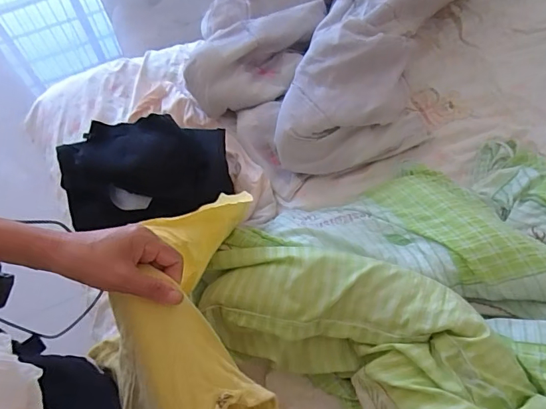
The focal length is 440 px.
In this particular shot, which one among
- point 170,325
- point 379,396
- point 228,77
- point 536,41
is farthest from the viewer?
point 536,41

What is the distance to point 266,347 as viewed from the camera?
26.21 inches

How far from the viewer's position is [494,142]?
0.924 metres

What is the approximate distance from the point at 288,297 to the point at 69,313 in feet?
1.292

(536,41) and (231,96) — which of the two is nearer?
(231,96)

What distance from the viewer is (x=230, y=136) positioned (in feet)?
3.073

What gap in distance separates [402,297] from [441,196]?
24.3cm

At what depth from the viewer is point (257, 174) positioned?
2.819 ft

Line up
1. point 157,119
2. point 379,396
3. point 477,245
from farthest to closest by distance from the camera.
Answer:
point 157,119
point 477,245
point 379,396

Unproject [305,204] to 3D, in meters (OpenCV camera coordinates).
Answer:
(0.064, -0.001, 0.868)

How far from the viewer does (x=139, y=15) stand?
139.3 centimetres

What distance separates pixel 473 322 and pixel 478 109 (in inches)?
21.87

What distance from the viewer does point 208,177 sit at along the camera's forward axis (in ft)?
2.592

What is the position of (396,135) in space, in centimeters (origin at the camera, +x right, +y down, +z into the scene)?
(25.1, -14.1, 89.1)

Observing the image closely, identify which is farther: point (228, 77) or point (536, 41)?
point (536, 41)

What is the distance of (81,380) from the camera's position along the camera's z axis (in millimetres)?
586

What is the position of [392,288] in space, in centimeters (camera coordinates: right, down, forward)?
(17.7, 12.4, 64.5)

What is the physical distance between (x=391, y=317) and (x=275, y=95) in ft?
1.743

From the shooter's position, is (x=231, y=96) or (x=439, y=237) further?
(x=231, y=96)

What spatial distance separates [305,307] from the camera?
0.642 meters

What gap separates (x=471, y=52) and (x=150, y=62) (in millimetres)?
774

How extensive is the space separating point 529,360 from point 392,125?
1.559ft

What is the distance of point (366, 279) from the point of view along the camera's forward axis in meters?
0.649
